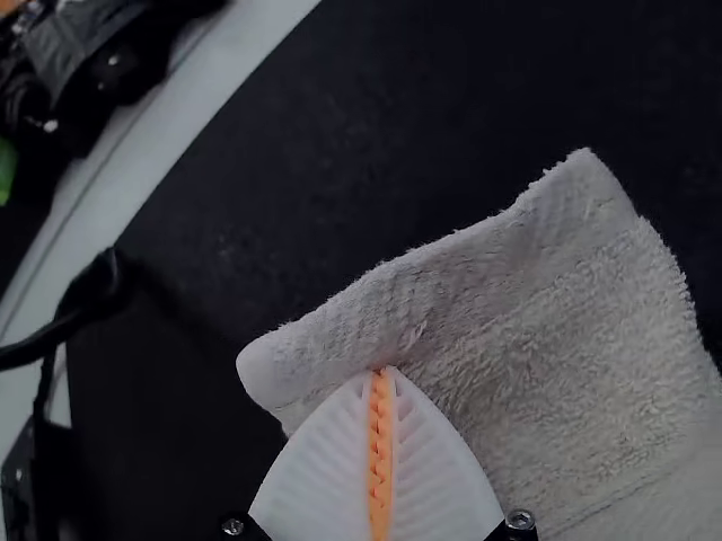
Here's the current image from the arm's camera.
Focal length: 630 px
The spot at pixel column 697, row 304 lies at roughly 16 centimetres from the camera.
From where the picture was taken, the spot at pixel column 584, row 72 is about 22 centimetres away.
Measured point to point, the spot at pixel column 385, row 258 and the spot at pixel column 633, row 130 are 12 centimetres apart.
The spot at pixel column 100, row 234 has a depth from the camera of 54 centimetres.
Of the spot at pixel column 385, row 258 and the spot at pixel column 633, row 130, the lower depth value goes to the spot at pixel column 633, row 130.
The distance of the spot at pixel column 469, row 151 from the spot at pixel column 584, row 72 is about 6 centimetres.
